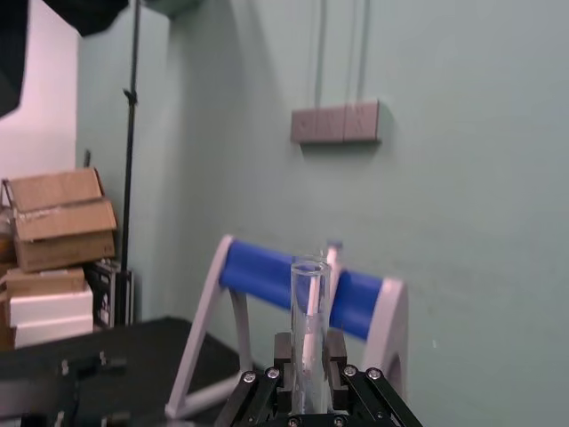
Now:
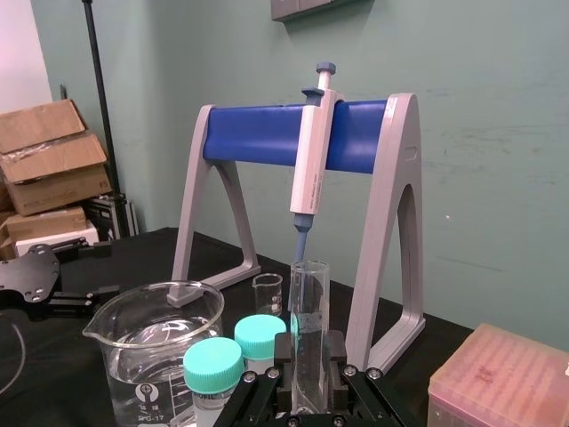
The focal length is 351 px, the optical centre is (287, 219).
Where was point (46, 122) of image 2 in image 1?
[68, 186]
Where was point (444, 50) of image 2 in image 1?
[436, 197]
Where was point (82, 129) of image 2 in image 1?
[99, 196]
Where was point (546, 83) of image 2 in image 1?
[522, 243]
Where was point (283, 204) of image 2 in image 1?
hidden
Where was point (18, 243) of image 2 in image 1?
[13, 300]
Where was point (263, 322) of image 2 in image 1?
out of view
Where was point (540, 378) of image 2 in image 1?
out of view
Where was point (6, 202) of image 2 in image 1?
[9, 254]
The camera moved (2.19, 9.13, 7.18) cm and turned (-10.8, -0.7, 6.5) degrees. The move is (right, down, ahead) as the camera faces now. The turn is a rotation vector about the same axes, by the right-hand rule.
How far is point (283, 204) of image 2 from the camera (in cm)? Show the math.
In image 1: hidden, so can't triangulate
Depth ≈ 99.0 cm
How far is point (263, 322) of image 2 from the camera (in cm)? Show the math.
In image 1: out of view, so can't triangulate
Depth ≈ 22.9 cm
